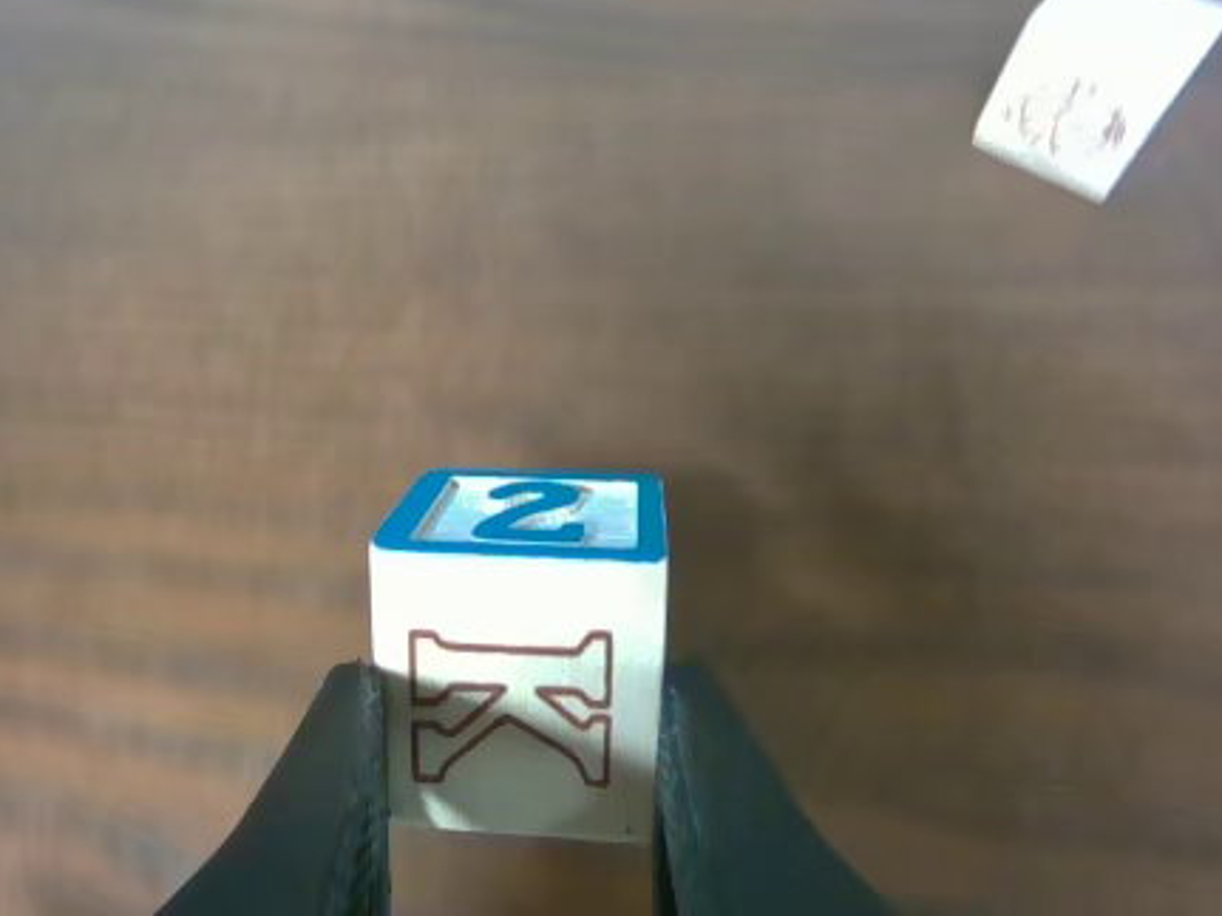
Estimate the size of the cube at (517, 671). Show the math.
True size ≈ 3.9 cm
Edge pixels: (517, 472), (517, 832)
Apparent size = 832 − 472 = 360 px
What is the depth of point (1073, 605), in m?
0.149
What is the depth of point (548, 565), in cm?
8.8
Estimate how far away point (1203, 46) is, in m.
0.177
